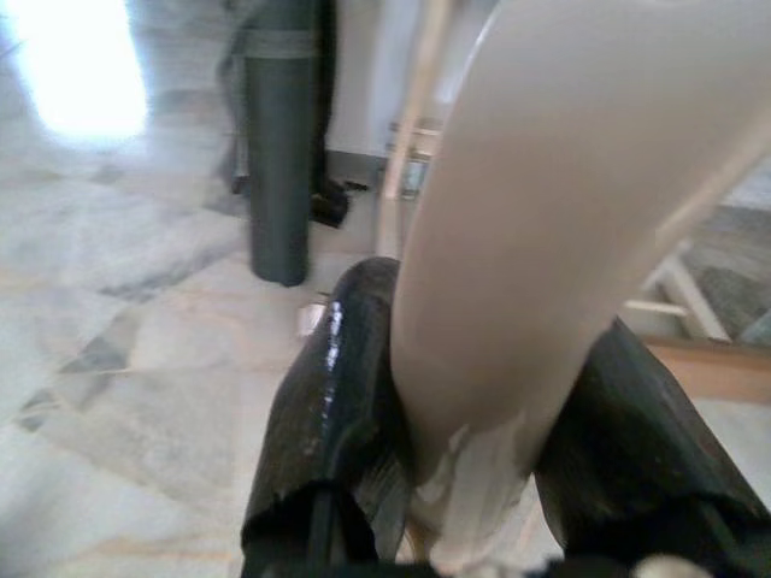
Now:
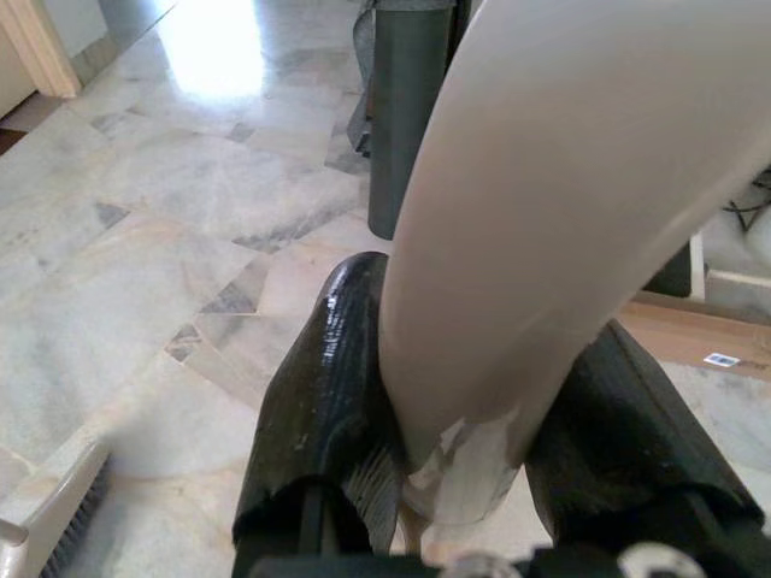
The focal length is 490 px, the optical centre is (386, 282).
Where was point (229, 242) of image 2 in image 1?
[94, 293]
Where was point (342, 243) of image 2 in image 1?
[224, 288]
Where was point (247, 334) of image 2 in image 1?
[116, 393]
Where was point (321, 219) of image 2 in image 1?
[199, 264]
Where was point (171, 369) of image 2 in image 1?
[21, 442]
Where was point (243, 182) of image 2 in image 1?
[112, 227]
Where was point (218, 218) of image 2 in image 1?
[82, 267]
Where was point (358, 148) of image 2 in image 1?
[236, 190]
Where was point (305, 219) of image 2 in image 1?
[181, 265]
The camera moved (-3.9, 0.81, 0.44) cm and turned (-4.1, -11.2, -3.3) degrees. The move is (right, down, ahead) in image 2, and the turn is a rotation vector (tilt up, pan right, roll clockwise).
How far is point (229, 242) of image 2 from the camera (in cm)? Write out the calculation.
Match in image 1: (94, 293)
Lens distortion: small
Without the rotation = (94, 293) rotated by (4.1, 11.2, 3.3) degrees = (212, 246)
Shift in x = 212 - 229 = -17 px
Pixels from centre = 212 - 386 = -174 px
Depth = (focal length * move right - pixels from centre * move ahead) / shift = (490 * (-3.9) - (-174) * 0.44) / (-17) = (-1911 - (-76.56)) / (-17) = -1834.44 / (-17) = 107.9 cm
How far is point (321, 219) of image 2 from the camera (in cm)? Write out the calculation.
Match in image 1: (199, 264)
Lens distortion: small
Without the rotation = (199, 264) rotated by (4.1, 11.2, 3.3) degrees = (304, 223)
Shift in x = 304 - 321 = -17 px
Pixels from centre = 304 - 386 = -82 px
Depth = (focal length * move right - pixels from centre * move ahead) / shift = (490 * (-3.9) - (-82) * 0.44) / (-17) = (-1911 - (-36.08)) / (-17) = -1874.92 / (-17) = 110.3 cm
